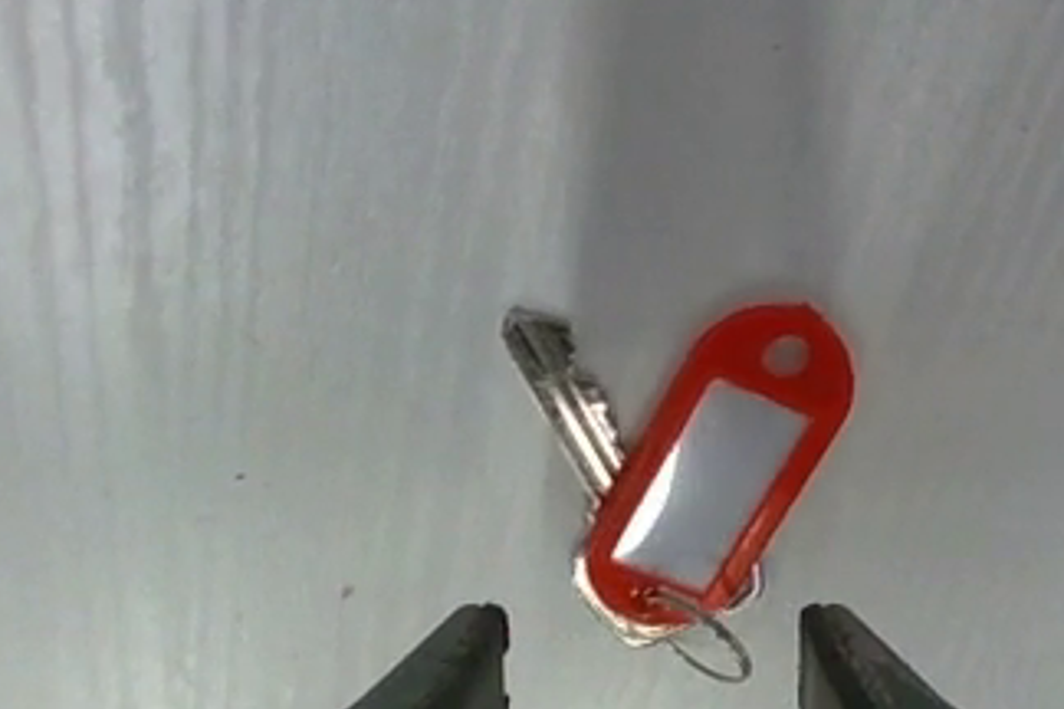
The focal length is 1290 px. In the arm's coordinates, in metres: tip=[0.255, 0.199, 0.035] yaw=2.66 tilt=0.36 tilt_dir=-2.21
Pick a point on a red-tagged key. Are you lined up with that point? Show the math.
Red-tagged key: at (747, 421)
Going straight down, the gripper lands at: (644, 519)
Error right in the image ≈ 0.013 m
Error up in the image ≈ 0.015 m
Image right, in the arm's axes = (cos(yaw), sin(yaw)) = (cos(2.66), sin(2.66)) = (-0.886, 0.463)
Image up, in the arm's axes = (-sin(yaw), cos(yaw)) = (-0.463, -0.886)
Move = error right × image right + error up × image up = 0.013 × (-0.886, 0.463) + 0.015 × (-0.463, -0.886) = (-0.018, -0.007) m
Goal = tip + move = (0.255, 0.199) + (-0.018, -0.007) = (0.237, 0.192) m
Length of the move = √((-0.018)² + (-0.007)²) = 0.019 m
Lined up (within 0.02 m)? 0.019 < 0.02, so yes
